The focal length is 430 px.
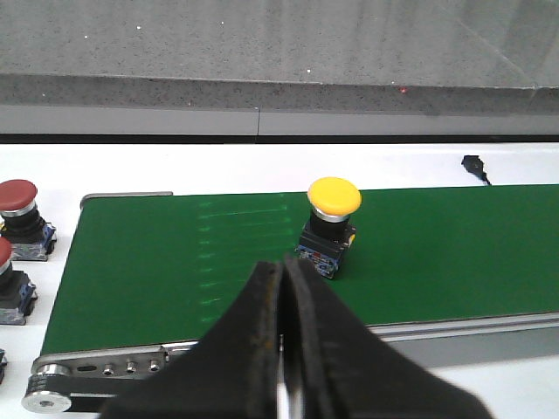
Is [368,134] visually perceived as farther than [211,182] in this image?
Yes

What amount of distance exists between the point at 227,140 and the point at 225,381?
541 millimetres

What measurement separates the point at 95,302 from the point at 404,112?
0.444m

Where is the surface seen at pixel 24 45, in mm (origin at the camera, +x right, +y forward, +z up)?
(-317, 535, 179)

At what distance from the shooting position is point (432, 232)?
15.24 inches

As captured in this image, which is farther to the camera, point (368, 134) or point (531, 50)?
point (531, 50)

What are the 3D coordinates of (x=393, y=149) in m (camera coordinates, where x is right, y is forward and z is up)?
(0.160, 0.604, 0.057)

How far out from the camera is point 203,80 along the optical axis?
513 mm

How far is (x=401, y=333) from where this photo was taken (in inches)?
12.45

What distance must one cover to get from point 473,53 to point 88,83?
0.539 metres

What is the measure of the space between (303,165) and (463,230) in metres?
0.226

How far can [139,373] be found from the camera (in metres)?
0.284

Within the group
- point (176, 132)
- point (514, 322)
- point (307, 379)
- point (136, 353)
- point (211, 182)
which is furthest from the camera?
point (176, 132)

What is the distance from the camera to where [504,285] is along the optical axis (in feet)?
1.133

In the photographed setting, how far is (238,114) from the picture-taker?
56.1cm

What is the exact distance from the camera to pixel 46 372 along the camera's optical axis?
26.4cm

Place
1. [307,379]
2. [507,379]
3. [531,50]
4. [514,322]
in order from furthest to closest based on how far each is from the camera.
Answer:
[531,50] → [507,379] → [514,322] → [307,379]

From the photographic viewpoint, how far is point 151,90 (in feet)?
1.687

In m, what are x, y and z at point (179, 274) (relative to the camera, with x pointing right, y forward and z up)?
(-0.077, 0.329, -0.065)

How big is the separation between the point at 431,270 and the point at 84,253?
0.278 m

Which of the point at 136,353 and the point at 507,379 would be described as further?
the point at 507,379

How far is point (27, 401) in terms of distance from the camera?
255 millimetres

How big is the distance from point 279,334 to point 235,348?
3.7 centimetres
